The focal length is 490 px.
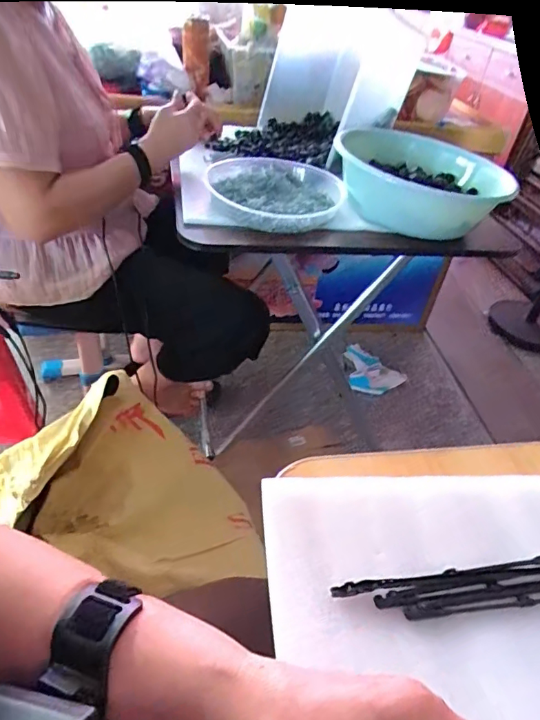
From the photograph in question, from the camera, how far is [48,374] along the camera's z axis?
1.473 metres

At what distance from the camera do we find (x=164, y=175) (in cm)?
103.9

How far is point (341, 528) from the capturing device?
34.5 cm

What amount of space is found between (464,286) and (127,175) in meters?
1.589

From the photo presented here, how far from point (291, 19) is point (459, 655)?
1.194 meters

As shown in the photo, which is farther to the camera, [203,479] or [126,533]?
[203,479]

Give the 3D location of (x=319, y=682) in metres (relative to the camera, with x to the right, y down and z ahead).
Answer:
(0.023, 0.150, 0.227)

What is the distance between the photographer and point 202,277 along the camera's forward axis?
3.002ft

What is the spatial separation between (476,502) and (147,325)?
76.0 centimetres

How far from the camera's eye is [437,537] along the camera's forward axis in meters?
0.347

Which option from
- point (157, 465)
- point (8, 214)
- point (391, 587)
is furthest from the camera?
point (8, 214)

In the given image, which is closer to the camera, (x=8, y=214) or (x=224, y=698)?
(x=224, y=698)

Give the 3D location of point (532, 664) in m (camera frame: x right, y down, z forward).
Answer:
(0.162, 0.188, 0.302)

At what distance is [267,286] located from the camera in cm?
147.4

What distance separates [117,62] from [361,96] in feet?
2.802

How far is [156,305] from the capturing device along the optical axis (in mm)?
952

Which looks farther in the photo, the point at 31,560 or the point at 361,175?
the point at 361,175

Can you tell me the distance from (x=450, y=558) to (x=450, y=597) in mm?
26

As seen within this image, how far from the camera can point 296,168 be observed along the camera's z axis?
87.1 centimetres

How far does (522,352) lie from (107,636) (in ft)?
6.046

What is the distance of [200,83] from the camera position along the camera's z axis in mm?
1294

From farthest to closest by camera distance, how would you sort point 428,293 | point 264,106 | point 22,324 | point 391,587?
point 428,293 → point 264,106 → point 22,324 → point 391,587

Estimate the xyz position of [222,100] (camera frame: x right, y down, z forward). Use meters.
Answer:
(-0.134, -0.727, 1.368)
